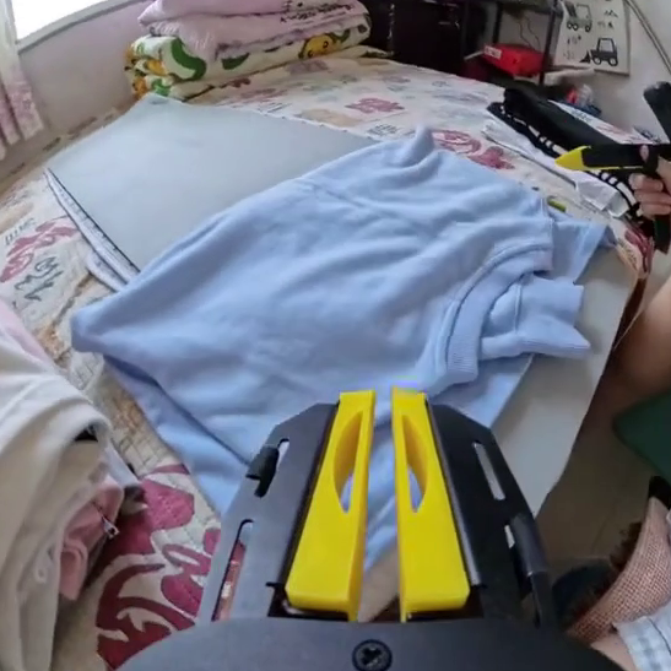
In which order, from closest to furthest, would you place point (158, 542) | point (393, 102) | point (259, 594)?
point (259, 594) < point (158, 542) < point (393, 102)

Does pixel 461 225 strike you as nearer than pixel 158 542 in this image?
No

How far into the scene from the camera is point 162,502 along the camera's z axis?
0.244 meters

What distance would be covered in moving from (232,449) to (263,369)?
0.074 metres

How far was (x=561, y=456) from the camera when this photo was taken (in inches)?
8.88

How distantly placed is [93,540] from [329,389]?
235 millimetres

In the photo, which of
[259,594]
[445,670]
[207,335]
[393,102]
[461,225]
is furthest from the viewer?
[393,102]

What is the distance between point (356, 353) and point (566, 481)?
0.761 metres

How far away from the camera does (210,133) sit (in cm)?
72.9

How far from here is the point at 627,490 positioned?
0.637 metres

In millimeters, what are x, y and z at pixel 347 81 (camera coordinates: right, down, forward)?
(15, -871, 1017)

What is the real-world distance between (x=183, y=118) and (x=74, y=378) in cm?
88.8

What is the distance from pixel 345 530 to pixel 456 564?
2.6cm

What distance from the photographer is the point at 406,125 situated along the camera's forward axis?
70.9 centimetres

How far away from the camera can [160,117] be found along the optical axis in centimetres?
96.1

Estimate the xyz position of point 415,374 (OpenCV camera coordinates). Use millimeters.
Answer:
(67, 32, 284)

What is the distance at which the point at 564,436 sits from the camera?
0.237 metres

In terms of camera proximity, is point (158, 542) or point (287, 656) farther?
point (158, 542)

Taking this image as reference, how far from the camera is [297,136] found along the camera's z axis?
0.631 meters

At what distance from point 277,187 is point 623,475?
1051 millimetres

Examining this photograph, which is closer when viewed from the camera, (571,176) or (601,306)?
(601,306)

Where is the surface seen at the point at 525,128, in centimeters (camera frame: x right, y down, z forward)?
(39.0, -46.8, 60.8)

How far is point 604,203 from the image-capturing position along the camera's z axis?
1.644 feet
